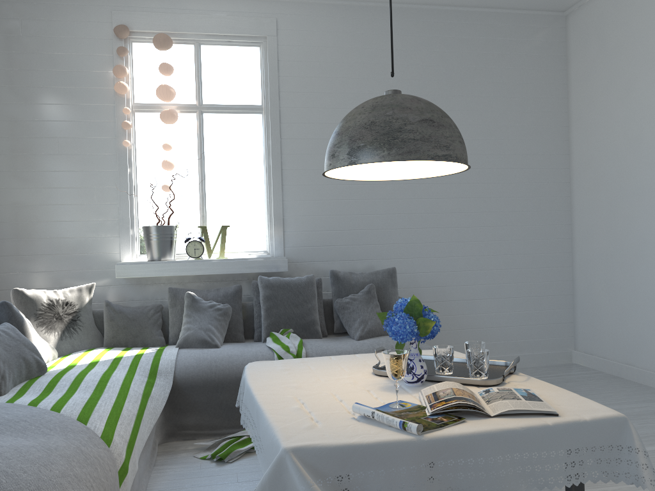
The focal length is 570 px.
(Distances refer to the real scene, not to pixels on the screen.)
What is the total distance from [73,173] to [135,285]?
1132mm

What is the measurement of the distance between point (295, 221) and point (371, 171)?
287 cm

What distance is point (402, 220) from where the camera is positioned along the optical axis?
18.5 feet

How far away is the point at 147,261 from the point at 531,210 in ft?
12.7

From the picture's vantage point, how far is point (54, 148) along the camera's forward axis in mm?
5020

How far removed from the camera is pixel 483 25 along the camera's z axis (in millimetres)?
5787

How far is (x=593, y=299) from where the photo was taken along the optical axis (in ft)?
18.6

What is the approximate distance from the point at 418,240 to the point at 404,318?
3.50 meters

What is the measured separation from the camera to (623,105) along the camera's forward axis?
515cm

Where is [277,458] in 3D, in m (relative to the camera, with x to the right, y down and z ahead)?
(-0.14, 0.58, 1.63)

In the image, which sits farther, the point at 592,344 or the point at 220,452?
the point at 592,344

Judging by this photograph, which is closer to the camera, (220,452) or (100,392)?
(100,392)

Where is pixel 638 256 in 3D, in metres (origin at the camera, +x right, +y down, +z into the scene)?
(2.76, 0.01, 5.03)

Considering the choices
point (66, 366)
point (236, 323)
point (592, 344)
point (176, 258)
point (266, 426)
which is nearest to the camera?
point (266, 426)

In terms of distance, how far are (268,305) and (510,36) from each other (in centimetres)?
375

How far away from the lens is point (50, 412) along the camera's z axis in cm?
270

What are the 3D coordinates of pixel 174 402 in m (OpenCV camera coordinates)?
(-1.04, 1.00, 3.86)

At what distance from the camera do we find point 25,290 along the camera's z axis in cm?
434

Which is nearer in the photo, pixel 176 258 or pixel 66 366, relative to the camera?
pixel 66 366

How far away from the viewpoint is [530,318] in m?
5.90

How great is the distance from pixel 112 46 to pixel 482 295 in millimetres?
4257

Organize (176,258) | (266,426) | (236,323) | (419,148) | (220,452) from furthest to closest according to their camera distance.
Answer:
1. (176,258)
2. (236,323)
3. (220,452)
4. (419,148)
5. (266,426)

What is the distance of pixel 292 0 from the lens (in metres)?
5.39
